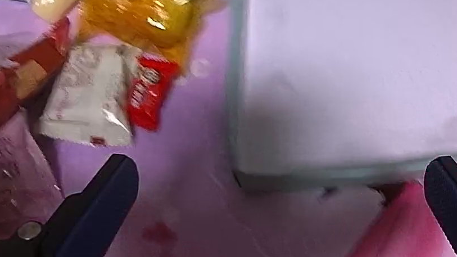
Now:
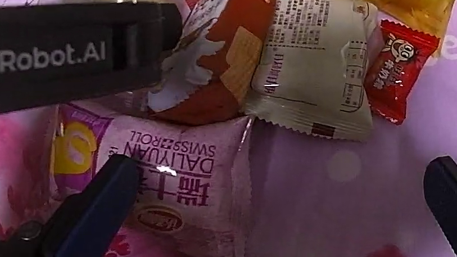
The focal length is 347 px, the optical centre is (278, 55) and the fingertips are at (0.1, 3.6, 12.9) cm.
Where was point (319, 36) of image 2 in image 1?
[91, 76]
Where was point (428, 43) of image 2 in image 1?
[171, 68]
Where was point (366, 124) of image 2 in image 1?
[124, 133]
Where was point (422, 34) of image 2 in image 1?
[165, 62]
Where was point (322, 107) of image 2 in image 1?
[93, 124]
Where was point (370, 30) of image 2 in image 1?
[132, 65]
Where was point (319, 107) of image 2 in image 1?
[91, 125]
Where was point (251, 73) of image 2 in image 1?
[40, 108]
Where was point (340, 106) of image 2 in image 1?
[104, 122]
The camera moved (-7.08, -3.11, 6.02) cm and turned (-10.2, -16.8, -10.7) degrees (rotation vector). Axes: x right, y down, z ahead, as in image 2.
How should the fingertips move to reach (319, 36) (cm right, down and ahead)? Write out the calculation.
In image 1: (91, 76)
Lens distortion: too large to triangulate
Depth ≈ 15.5 cm
Right of the camera = (x − centre x) × depth ÷ focal length = (319 − 278) × 15.5 ÷ 347 = 1.8 cm
Down from the camera = (y − centre y) × depth ÷ focal length = (36 − 55) × 15.5 ÷ 347 = -0.8 cm
From the fingertips = (right, down, depth) − fingertips = (1.8, -0.8, 15.5) − (0.1, 3.6, 12.9) = (1.7, -4.4, 2.6) cm
Is that point where the fingertips would close? no
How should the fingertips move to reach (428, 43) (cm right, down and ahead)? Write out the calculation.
In image 1: (171, 68)
Lens distortion: too large to triangulate
Depth ≈ 14.9 cm
Right of the camera ≈ 6.9 cm
Down from the camera ≈ -0.6 cm
From the fingertips = (right, down, depth) − fingertips = (6.9, -0.6, 14.9) − (0.1, 3.6, 12.9) = (6.8, -4.2, 2.0) cm
Is that point where the fingertips would close? no
